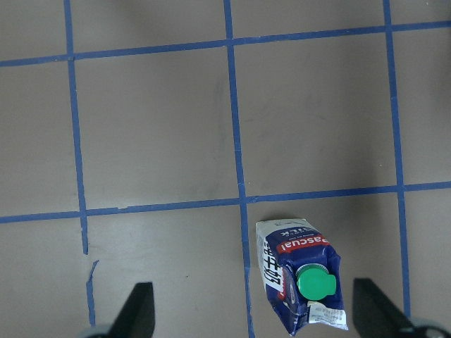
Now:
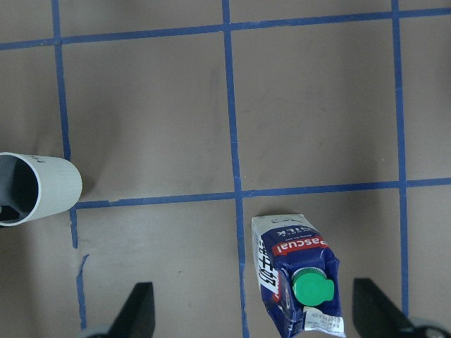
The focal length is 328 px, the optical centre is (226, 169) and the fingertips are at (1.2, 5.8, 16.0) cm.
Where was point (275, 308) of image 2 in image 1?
[280, 304]
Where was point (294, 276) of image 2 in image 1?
[298, 272]
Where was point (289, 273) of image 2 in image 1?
[294, 269]
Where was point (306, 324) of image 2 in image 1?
[310, 318]
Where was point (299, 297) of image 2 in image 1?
[303, 292]
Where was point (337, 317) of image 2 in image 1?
[340, 310]
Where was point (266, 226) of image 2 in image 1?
[270, 228]
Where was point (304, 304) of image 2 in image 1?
[308, 298]
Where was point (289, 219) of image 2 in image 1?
[292, 222]
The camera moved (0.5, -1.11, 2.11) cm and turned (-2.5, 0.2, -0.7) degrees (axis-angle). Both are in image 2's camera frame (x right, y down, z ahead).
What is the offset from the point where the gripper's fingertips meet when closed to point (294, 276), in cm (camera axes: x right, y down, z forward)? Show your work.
Match in image 1: (298, 272)
Lens distortion: small
Without the rotation = (298, 272) rotated by (2.5, -0.2, 0.7) degrees = (295, 257)
Parallax in y = 257 - 276 = -19 px
Pixels from centre = 257 - 169 = 88 px
Depth = (focal length · move down - pixels from centre · move ahead) / parallax = (328 · (-1.11) - 88 · 2.11) / (-19) = (-364.08 - 185.68) / (-19) = -549.76 / (-19) = 28.9 cm
Right of the camera = (x - centre x) · depth / focal length = (294 - 226) · 28.9 / 328 = 6.0 cm
Down from the camera = (y - centre y) · depth / focal length = (276 - 169) · 28.9 / 328 = 9.4 cm
From the fingertips = (right, down, depth) - fingertips = (6.0, 9.4, 28.9) - (1.2, 5.8, 16.0) = (4.8, 3.6, 12.9) cm
Between the fingers? no
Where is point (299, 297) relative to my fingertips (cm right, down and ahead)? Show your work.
Match in image 1: (303, 292)
Lens distortion: small
Without the rotation = (303, 292) rotated by (2.5, -0.2, 0.7) degrees = (299, 277)
Parallax in y = 277 - 297 = -20 px
Pixels from centre = 277 - 169 = 108 px
Depth = (focal length · move down - pixels from centre · move ahead) / parallax = (328 · (-1.11) - 108 · 2.11) / (-20) = (-364.08 - 227.88) / (-20) = -591.96 / (-20) = 29.6 cm
Right of the camera = (x - centre x) · depth / focal length = (299 - 226) · 29.6 / 328 = 6.6 cm
Down from the camera = (y - centre y) · depth / focal length = (297 - 169) · 29.6 / 328 = 11.6 cm
From the fingertips = (right, down, depth) - fingertips = (6.6, 11.6, 29.6) - (1.2, 5.8, 16.0) = (5.4, 5.8, 13.6) cm
Between the fingers? no
